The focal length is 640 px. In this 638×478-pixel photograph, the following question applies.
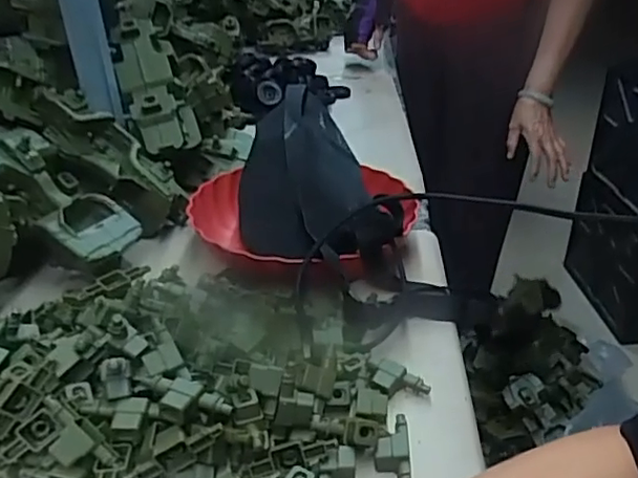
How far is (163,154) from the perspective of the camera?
747 millimetres

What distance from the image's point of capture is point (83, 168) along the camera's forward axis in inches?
28.25

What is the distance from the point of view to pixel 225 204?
77.0 centimetres

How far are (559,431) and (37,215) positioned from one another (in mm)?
930

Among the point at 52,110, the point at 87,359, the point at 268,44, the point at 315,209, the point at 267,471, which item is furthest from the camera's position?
the point at 268,44

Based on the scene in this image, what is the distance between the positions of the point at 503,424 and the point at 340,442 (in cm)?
79.9

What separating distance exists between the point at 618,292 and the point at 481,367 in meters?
0.624

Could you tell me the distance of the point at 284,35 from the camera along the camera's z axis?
4.716 ft

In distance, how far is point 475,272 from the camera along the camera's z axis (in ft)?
5.222

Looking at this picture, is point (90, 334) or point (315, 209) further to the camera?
point (315, 209)

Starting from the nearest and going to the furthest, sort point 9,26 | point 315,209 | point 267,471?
point 267,471 < point 315,209 < point 9,26

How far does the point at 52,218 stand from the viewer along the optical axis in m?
0.624

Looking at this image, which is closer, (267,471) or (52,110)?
(267,471)

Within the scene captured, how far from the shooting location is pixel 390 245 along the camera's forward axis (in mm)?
631

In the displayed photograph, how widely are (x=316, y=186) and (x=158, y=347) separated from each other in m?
0.261

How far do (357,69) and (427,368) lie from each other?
3.201 ft

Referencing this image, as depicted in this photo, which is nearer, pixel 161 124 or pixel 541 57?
pixel 161 124

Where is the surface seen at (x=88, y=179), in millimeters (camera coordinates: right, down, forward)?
(-242, -60, 723)

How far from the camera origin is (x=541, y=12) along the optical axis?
5.437 ft

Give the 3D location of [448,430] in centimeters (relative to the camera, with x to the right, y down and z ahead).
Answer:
(10.0, 14.8, 47.5)

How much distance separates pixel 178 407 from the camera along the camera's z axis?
43.4 centimetres

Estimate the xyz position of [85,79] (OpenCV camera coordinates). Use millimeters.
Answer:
(-245, -168, 736)

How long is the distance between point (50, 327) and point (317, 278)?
0.753 feet
